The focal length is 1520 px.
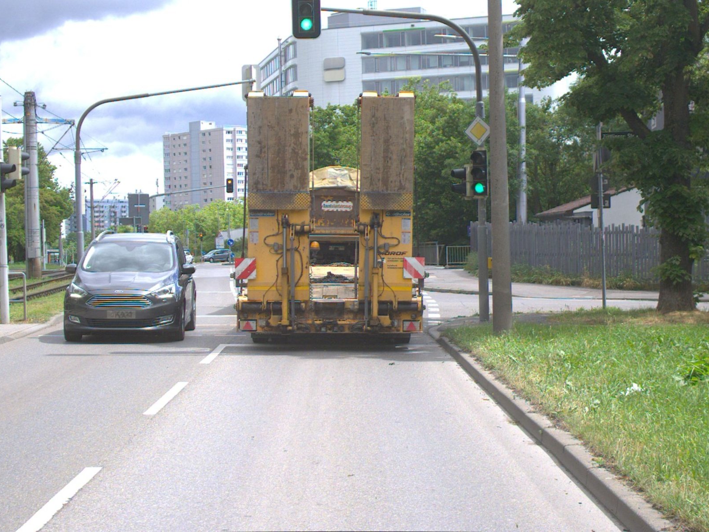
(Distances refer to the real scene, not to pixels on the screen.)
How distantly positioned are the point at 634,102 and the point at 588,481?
15967mm

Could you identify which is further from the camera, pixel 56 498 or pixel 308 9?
pixel 308 9

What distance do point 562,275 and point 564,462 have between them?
38.9 metres

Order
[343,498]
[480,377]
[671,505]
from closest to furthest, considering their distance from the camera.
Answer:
1. [671,505]
2. [343,498]
3. [480,377]

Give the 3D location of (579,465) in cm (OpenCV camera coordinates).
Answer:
(149, 131, 1007)

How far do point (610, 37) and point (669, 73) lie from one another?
258 cm

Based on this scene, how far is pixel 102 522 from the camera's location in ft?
27.2

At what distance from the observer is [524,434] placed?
12219mm

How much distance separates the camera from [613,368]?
1511 cm

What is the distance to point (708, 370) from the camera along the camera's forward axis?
13603 millimetres

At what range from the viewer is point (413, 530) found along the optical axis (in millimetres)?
8229

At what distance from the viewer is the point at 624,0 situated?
23661mm

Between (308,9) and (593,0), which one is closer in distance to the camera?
(593,0)

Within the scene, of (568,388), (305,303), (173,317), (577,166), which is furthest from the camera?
(577,166)

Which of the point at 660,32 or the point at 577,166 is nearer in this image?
the point at 660,32

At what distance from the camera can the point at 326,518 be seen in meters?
8.52

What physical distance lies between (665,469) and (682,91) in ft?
57.2

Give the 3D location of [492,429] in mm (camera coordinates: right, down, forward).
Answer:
(1140, 1334, 12516)

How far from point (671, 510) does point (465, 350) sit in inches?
490

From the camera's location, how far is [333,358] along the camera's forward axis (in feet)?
64.3

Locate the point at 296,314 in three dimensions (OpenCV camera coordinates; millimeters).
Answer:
(-770, 628, 19981)

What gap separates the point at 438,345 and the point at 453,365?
3.41m

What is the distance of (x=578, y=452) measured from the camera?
10319 millimetres
